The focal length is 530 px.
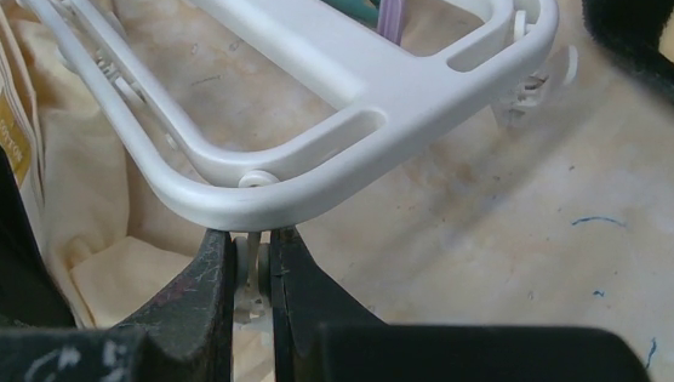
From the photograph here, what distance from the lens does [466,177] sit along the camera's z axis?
9.10 inches

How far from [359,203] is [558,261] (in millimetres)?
82

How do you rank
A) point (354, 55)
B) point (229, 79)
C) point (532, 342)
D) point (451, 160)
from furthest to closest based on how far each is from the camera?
1. point (229, 79)
2. point (451, 160)
3. point (354, 55)
4. point (532, 342)

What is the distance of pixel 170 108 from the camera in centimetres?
14.7

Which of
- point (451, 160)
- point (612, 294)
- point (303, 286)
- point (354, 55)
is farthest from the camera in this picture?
point (451, 160)

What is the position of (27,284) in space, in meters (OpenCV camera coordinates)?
(-0.111, 0.034, 0.178)

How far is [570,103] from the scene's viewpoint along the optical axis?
0.755 ft

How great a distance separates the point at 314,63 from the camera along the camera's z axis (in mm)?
157

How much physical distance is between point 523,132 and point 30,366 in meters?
0.225

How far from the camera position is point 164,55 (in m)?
0.281

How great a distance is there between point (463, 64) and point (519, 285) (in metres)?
0.102

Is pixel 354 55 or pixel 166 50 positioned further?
pixel 166 50

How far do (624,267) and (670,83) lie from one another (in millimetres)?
70

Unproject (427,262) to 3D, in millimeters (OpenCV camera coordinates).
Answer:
(37, 29, 226)

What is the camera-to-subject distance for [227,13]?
0.182m

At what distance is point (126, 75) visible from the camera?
0.159m

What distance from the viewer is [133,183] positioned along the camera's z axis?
0.262 m

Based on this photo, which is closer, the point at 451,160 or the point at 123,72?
the point at 123,72

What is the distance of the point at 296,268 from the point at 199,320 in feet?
0.096

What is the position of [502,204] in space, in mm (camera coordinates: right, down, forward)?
(67, 5, 226)

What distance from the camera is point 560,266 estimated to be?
216mm

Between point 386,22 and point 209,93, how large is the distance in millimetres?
98
